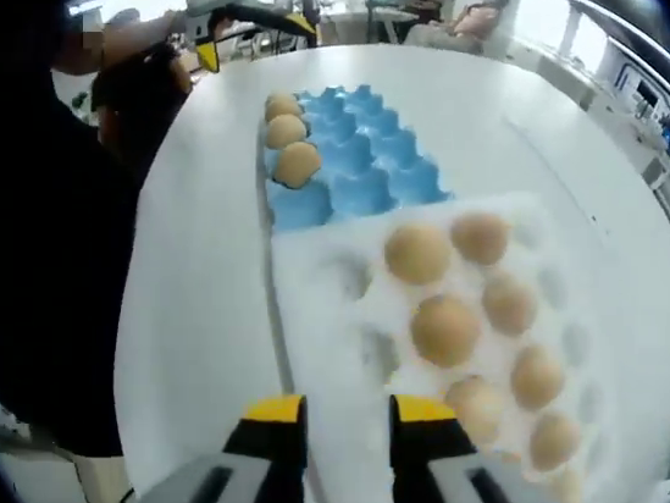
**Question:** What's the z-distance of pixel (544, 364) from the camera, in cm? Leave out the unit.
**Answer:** 10.3

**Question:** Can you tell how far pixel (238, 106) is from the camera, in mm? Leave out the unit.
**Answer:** 363

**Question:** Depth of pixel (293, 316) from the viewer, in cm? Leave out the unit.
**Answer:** 14.6

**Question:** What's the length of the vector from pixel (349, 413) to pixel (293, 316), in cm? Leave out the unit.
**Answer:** 6.4

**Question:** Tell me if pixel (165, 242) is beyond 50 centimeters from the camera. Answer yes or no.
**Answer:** No

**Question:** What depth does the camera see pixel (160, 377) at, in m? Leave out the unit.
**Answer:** 0.156

